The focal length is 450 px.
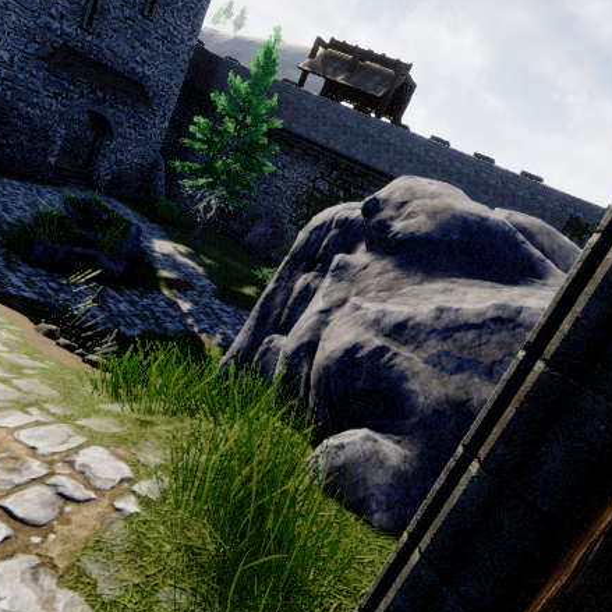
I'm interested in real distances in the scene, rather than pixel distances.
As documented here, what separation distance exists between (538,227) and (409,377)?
145 inches

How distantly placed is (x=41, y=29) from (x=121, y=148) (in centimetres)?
690

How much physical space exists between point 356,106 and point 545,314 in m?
31.8

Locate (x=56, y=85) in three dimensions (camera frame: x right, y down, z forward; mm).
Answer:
(-11942, -10592, 21762)

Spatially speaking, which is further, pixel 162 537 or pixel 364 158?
pixel 364 158

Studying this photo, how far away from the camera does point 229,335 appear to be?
48.6ft

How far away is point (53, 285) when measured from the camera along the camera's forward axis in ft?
38.9

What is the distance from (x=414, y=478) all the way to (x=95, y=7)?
2614 cm

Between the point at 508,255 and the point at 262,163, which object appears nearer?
the point at 508,255

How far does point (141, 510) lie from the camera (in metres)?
2.10

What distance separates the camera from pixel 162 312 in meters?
13.9

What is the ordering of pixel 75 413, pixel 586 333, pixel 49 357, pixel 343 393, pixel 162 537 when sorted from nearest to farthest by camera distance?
1. pixel 586 333
2. pixel 162 537
3. pixel 75 413
4. pixel 343 393
5. pixel 49 357

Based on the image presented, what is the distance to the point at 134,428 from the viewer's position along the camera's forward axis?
2747 millimetres

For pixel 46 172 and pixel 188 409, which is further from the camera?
pixel 46 172

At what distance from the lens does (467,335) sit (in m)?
3.42

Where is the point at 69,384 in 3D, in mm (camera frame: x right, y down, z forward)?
(-1826, 603, 3498)

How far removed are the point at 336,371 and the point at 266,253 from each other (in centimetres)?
2681

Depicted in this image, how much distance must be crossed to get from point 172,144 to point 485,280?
106 ft

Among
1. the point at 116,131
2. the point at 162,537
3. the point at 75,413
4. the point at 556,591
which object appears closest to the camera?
the point at 556,591

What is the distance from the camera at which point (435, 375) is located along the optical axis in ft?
10.5

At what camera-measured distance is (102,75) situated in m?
22.8

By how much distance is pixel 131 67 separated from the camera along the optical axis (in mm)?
24246

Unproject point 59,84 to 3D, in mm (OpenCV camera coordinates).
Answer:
(-11852, -10698, 21838)
